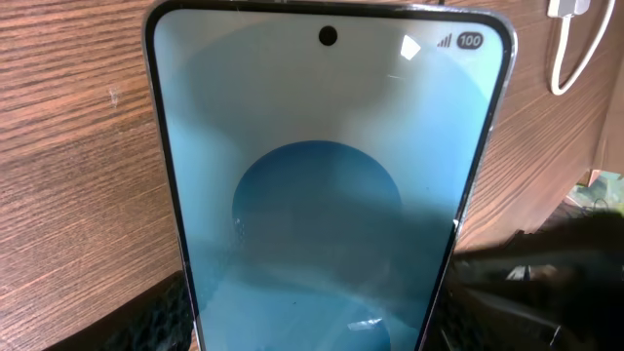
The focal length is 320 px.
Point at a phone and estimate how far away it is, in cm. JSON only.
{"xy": [328, 100], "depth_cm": 6.3}
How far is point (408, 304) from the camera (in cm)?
8.5
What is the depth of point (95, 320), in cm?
13.7
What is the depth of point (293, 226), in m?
0.076
